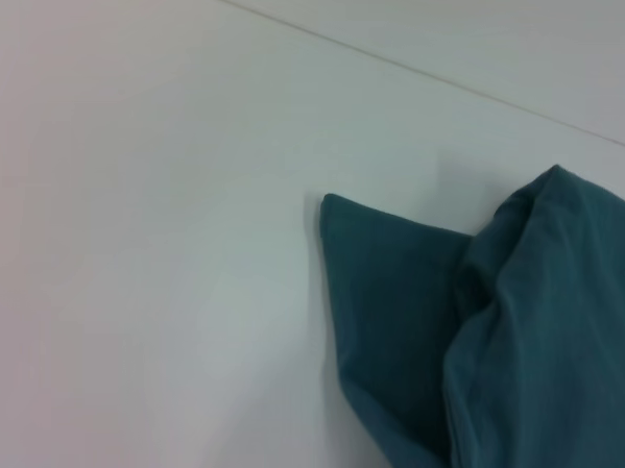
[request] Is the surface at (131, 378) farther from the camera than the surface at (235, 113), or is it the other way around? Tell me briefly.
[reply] The surface at (235, 113), it's more distant.
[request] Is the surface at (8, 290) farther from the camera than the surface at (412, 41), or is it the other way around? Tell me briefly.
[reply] The surface at (412, 41), it's more distant.
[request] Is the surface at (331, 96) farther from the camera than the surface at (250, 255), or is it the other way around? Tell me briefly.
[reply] The surface at (331, 96), it's more distant.
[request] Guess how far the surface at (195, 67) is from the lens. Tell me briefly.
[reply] Estimated at 32.6cm.
